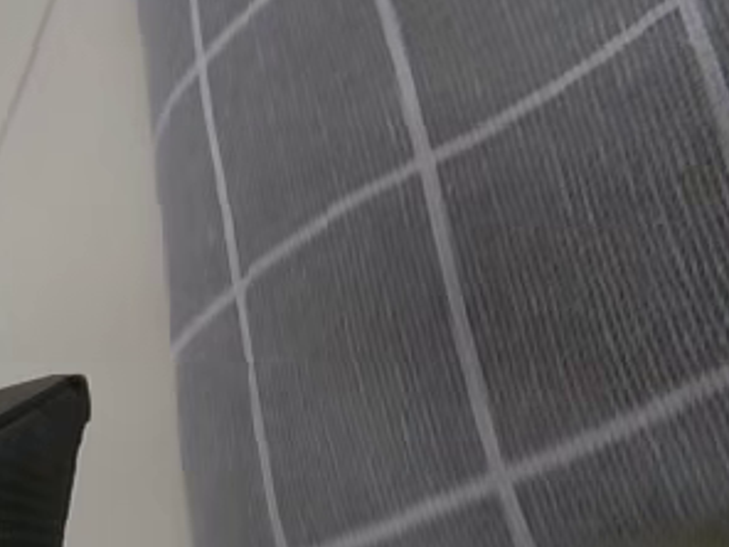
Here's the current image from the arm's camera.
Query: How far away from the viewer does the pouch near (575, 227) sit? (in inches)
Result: 3.8 in.
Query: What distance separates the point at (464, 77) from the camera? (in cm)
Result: 11.1 cm.
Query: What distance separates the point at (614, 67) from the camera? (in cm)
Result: 9.8 cm.
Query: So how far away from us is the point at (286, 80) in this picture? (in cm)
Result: 13.5 cm.
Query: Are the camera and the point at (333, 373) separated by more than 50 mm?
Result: Yes.
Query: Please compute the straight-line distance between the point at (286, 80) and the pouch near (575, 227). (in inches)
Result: 2.2 in.
